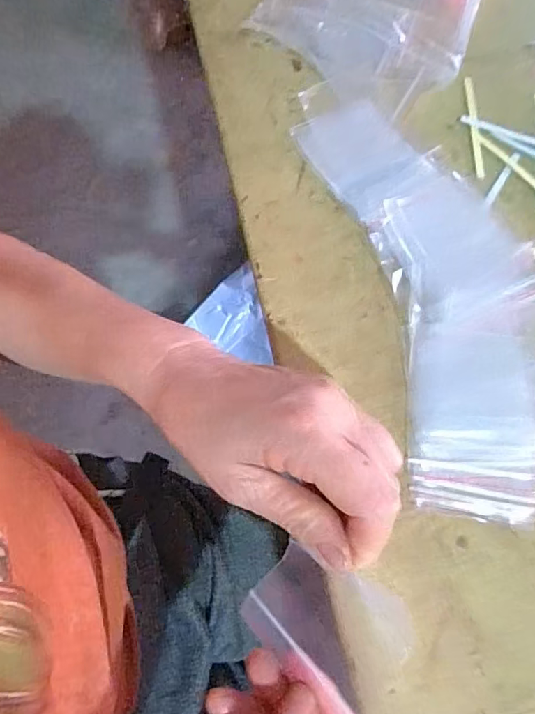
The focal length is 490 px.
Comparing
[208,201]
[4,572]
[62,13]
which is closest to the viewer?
[4,572]

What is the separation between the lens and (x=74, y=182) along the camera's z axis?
53.67 inches

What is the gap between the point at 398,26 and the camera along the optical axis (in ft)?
1.377

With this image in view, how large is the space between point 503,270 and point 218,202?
101.9 centimetres

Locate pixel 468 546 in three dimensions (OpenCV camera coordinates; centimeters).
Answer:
(11.4, 10.8, 27.6)

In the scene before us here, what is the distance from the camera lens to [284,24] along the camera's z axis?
1.381ft

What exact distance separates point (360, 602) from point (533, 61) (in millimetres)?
436

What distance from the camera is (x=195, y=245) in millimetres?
1234

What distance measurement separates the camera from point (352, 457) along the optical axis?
192mm

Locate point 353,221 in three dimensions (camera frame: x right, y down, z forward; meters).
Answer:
(0.061, -0.095, 0.359)

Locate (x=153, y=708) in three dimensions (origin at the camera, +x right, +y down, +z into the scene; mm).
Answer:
(-89, 275, 364)

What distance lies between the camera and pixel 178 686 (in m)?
0.375

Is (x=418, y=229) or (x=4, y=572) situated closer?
(x=4, y=572)

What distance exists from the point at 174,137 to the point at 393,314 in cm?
125.9

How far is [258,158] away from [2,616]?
337 millimetres

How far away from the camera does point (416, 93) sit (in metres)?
0.404

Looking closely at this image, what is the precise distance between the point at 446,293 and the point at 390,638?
0.214 m

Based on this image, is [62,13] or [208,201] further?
[62,13]

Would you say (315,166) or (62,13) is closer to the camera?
(315,166)

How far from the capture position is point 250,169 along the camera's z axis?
0.377 meters

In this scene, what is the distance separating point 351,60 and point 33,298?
0.307 meters

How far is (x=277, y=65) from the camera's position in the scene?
418 mm

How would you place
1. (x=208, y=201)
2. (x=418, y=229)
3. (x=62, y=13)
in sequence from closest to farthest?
(x=418, y=229) < (x=208, y=201) < (x=62, y=13)
